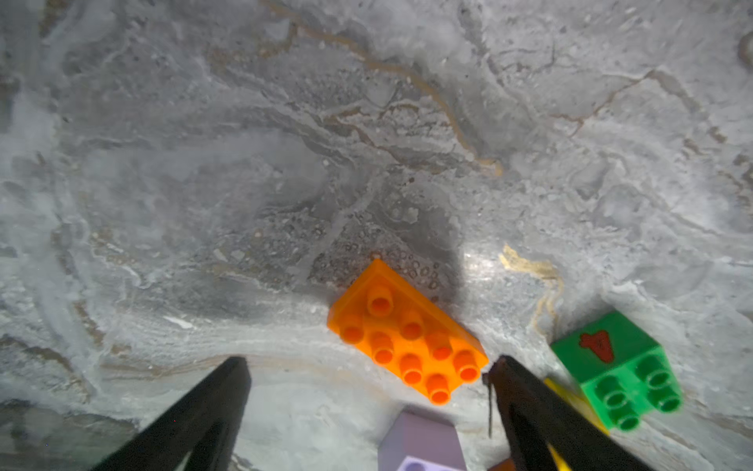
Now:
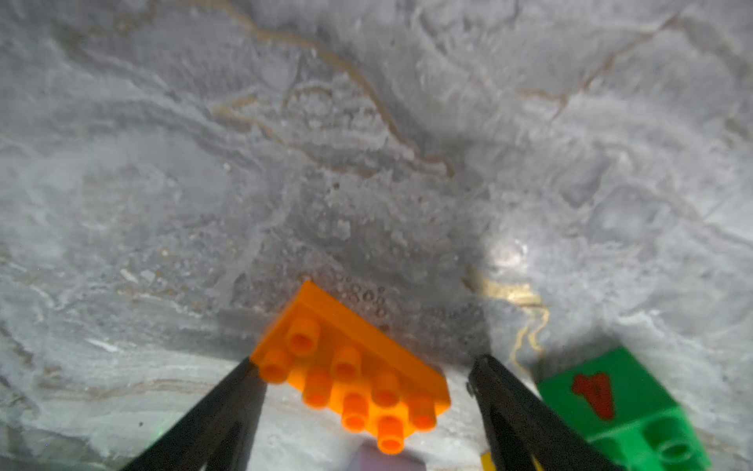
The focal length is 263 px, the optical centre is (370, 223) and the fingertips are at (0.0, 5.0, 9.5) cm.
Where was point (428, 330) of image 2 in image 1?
[469, 300]
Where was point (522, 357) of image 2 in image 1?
[541, 322]
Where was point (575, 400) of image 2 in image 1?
[583, 352]
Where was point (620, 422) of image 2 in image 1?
[617, 363]
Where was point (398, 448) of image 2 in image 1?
[445, 401]
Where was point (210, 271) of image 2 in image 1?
[294, 250]
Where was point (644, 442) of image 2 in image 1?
[636, 376]
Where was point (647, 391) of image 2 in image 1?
[636, 339]
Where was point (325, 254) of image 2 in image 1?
[394, 235]
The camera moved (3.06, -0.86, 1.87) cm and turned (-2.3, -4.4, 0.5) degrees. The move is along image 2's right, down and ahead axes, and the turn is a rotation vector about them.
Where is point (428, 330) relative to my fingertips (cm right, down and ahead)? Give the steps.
Same point in image 1: (469, 300)
Lens distortion: small
Corrected for the turn = (469, 300) rotated by (2.3, 4.4, -0.5) degrees = (492, 290)
Parallax in x = 492 - 428 = 64 px
Pixels from centre = 492 - 370 = 122 px
Depth = (focal length * move right - pixels from centre * move ahead) / parallax = (263 * 3.06 - 122 * 1.87) / 64 = (804.78 - 228.14) / 64 = 576.64 / 64 = 9.0 cm
Right of the camera ≈ 2.0 cm
Down from the camera ≈ 3.4 cm
From the fingertips = (right, down, depth) - fingertips = (2.0, 3.4, 9.0) - (0.0, 5.0, 9.5) = (2.0, -1.6, -0.5) cm
Between the fingers? maybe
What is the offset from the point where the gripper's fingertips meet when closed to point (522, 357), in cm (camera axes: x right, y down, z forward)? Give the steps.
Same point in image 1: (541, 322)
Lens distortion: small
Corrected for the turn = (541, 322) rotated by (2.3, 4.4, -0.5) degrees = (569, 314)
Parallax in x = 569 - 522 = 47 px
Pixels from centre = 569 - 370 = 199 px
Depth = (focal length * move right - pixels from centre * move ahead) / parallax = (263 * 3.06 - 199 * 1.87) / 47 = (804.78 - 372.13) / 47 = 432.65 / 47 = 9.2 cm
Right of the camera ≈ 5.3 cm
Down from the camera ≈ 4.4 cm
From the fingertips = (right, down, depth) - fingertips = (5.3, 4.4, 9.2) - (0.0, 5.0, 9.5) = (5.3, -0.6, -0.3) cm
Between the fingers? no
